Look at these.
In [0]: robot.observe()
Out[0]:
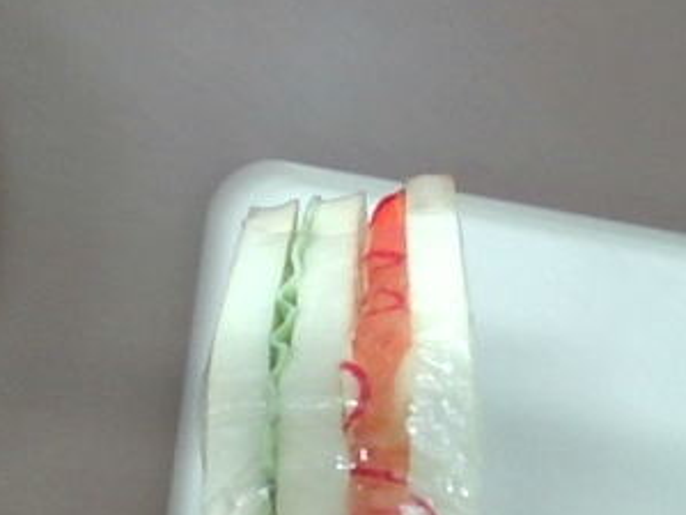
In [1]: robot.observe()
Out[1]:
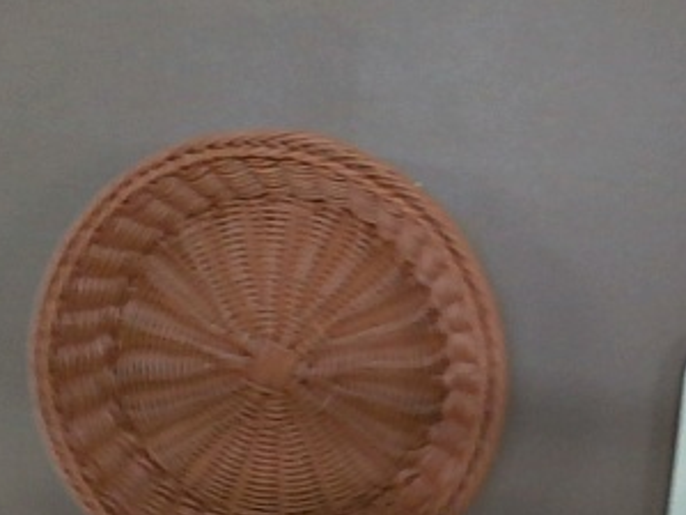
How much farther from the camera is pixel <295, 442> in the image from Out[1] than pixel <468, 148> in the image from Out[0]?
13.6 cm
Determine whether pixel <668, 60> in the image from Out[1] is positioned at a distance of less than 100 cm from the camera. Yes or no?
yes
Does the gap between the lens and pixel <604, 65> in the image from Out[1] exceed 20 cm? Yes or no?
yes
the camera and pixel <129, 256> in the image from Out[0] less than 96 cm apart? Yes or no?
yes
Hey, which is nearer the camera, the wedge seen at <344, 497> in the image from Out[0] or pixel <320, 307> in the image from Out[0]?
the wedge seen at <344, 497> in the image from Out[0]
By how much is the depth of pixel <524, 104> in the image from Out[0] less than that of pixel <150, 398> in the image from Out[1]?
15.0 cm
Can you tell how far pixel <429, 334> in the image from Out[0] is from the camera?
16.1 cm
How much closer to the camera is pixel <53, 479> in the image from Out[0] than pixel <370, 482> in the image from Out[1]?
12.0 cm
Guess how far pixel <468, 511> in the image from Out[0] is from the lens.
14.2 cm
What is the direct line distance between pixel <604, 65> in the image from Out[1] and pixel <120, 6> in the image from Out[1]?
31.0 cm
